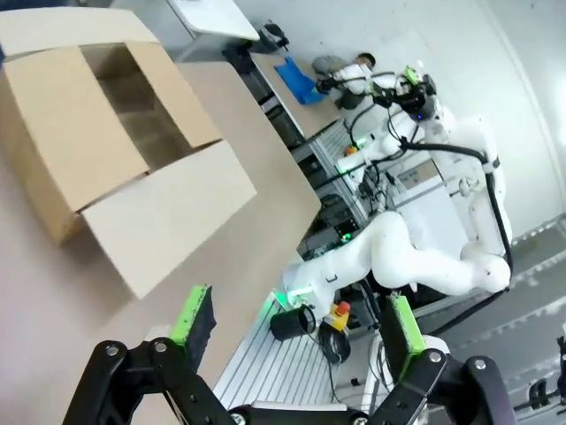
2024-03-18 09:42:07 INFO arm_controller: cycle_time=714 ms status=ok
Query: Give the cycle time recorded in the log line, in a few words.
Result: 714 ms
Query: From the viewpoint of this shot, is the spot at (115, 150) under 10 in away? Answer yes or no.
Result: no
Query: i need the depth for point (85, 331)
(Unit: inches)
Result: ~14.1 in
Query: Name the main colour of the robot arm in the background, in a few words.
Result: Mostly white.
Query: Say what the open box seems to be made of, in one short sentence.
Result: It seems to be made of cardboard.
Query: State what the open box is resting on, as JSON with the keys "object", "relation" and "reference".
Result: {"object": "open box", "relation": "on", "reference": "table"}
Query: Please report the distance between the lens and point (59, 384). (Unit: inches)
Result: ~11.3 in
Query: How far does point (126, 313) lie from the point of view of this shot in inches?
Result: ~16.7 in
